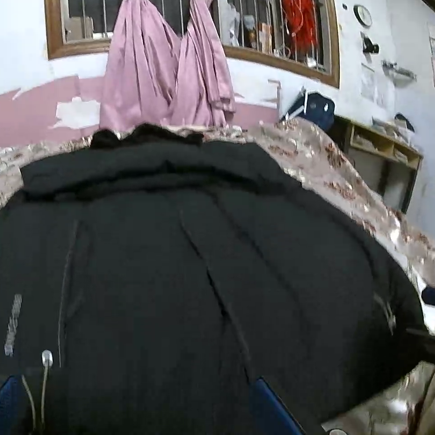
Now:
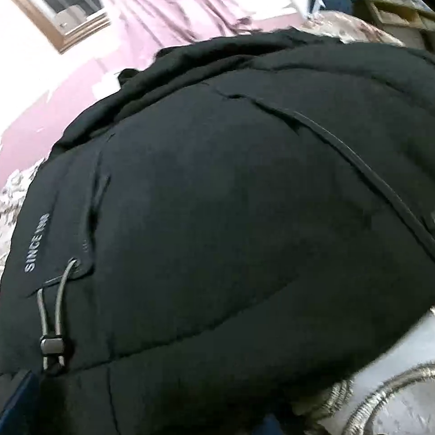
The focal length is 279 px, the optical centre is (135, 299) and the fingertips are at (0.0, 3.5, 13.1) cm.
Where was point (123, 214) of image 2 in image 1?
[92, 339]
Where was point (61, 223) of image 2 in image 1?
[33, 308]
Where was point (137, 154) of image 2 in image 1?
[108, 277]
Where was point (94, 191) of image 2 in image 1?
[68, 300]
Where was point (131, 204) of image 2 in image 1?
[99, 331]
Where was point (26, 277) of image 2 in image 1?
[5, 359]
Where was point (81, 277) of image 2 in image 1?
[55, 377]
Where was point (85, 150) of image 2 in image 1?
[57, 228]
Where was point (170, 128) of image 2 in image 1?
[140, 260]
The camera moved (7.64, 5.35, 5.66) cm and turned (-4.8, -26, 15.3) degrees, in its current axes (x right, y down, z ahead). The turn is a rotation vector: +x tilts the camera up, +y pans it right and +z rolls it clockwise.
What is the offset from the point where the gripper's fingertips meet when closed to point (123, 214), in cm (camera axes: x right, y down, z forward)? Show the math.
Match in image 1: (92, 339)
Lens distortion: small
With the camera's turn undone = (92, 339) rotated by (4.8, 26, -15.3) degrees = (229, 309)
Shift in x = 229 - 123 = 106 px
Pixels from centre = 229 - 135 = 94 px
Depth = (focal length * move right - pixels from centre * move ahead) / shift = (279 * 7.64 - 94 * 5.66) / 106 = (2131.56 - 532.04) / 106 = 1599.52 / 106 = 15.1 cm
Right of the camera ~ -0.7 cm
Down from the camera ~ -4.8 cm
From the fingertips = (right, down, depth) - fingertips = (-0.7, -4.8, 15.1) - (0.0, 3.5, 13.1) = (-0.7, -8.3, 2.0) cm
Between the fingers? no
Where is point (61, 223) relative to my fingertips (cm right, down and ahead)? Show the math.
Match in image 1: (33, 308)
Lens distortion: small
With the camera's turn undone = (33, 308) rotated by (4.8, 26, -15.3) degrees = (165, 293)
Shift in x = 165 - 61 = 104 px
Pixels from centre = 165 - 135 = 30 px
Depth = (focal length * move right - pixels from centre * move ahead) / shift = (279 * 7.64 - 30 * 5.66) / 104 = (2131.56 - 169.8) / 104 = 1961.76 / 104 = 18.9 cm
Right of the camera ~ -5.3 cm
Down from the camera ~ -5.4 cm
From the fingertips = (right, down, depth) - fingertips = (-5.3, -5.4, 18.9) - (0.0, 3.5, 13.1) = (-5.3, -8.9, 5.8) cm
Between the fingers? no
